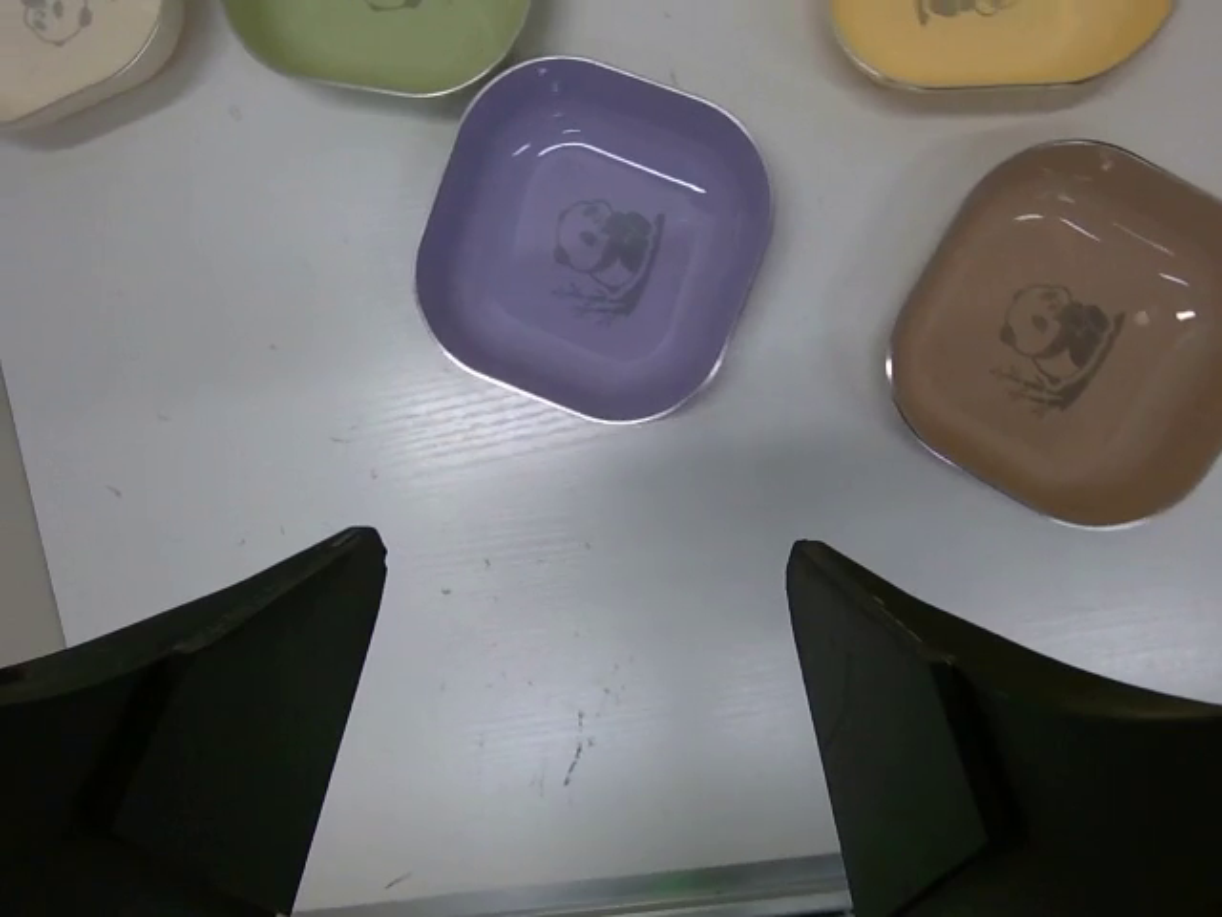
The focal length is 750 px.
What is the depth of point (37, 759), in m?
0.062
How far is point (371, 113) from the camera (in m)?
0.359
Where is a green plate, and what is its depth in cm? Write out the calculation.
Pixel: (388, 46)
Opposite edges: (247, 48), (510, 48)
Span in the image = 510 - 247 = 263 px
True span ~ 12.2 cm
Depth = focal length * true span / span in the image = 750 * 12.2 / 263 = 34.8 cm
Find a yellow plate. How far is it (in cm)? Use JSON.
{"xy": [909, 42], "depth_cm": 33.4}
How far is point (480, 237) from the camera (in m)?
0.359
